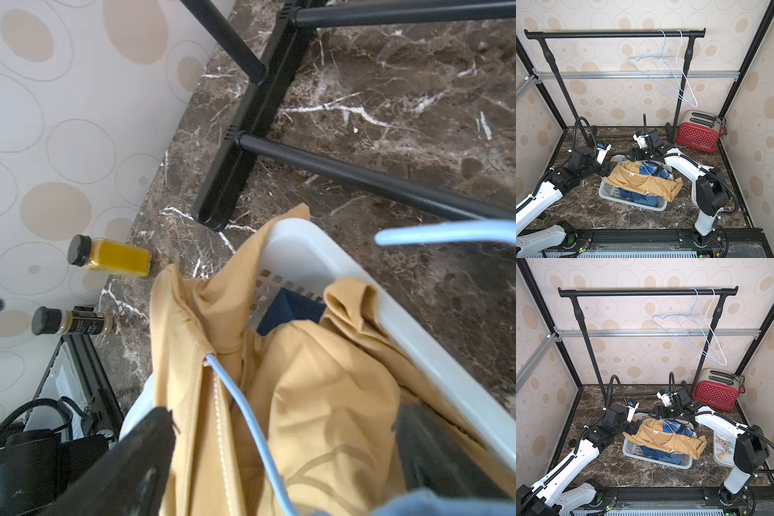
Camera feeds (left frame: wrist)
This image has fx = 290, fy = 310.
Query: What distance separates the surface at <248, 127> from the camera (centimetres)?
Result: 37.4 centimetres
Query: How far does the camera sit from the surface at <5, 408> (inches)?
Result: 26.0 inches
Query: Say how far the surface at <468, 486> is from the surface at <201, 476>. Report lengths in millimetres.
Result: 143 millimetres
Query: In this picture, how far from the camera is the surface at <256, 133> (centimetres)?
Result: 37.8 centimetres
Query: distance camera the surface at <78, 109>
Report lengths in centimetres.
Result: 51.1 centimetres
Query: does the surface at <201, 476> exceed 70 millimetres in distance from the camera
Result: yes
